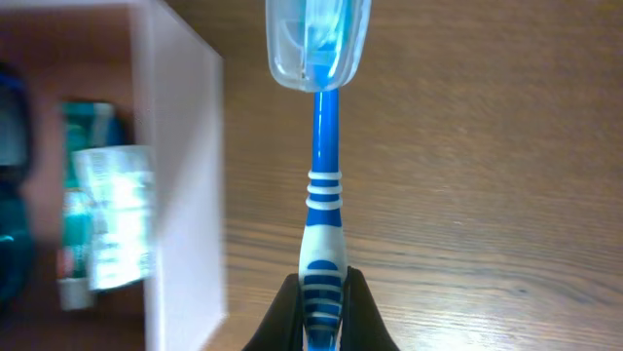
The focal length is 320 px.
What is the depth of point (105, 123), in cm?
22.7
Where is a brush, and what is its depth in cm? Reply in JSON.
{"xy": [324, 195], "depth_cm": 8.8}
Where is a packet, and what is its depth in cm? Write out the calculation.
Location: (115, 214)
Edges: (112, 146), (127, 284)
Apparent size = sqrt((127 - 112)^2 + (284 - 146)^2) = 139 px
Real size: about 8.5 cm
Distance from the camera = focal length * real size / apparent size = 320 * 8.5 / 139 = 19.6 cm
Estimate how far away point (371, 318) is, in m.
0.065
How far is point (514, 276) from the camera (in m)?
0.214
